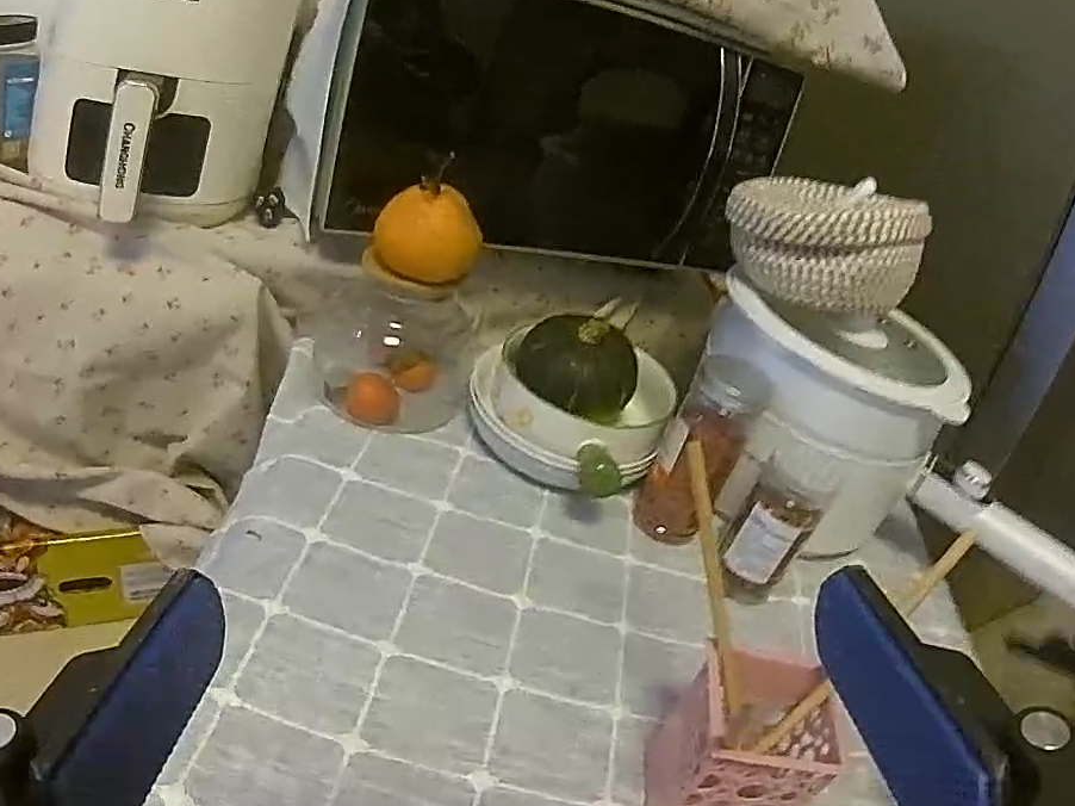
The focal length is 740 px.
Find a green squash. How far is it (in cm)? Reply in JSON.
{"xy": [573, 361], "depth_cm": 58.3}
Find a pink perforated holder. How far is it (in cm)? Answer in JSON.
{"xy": [706, 797], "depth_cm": 31.5}
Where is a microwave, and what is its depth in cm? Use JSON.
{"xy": [594, 119], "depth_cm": 63.1}
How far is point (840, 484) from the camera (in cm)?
53.5
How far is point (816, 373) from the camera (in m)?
0.508
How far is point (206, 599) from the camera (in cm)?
10.2
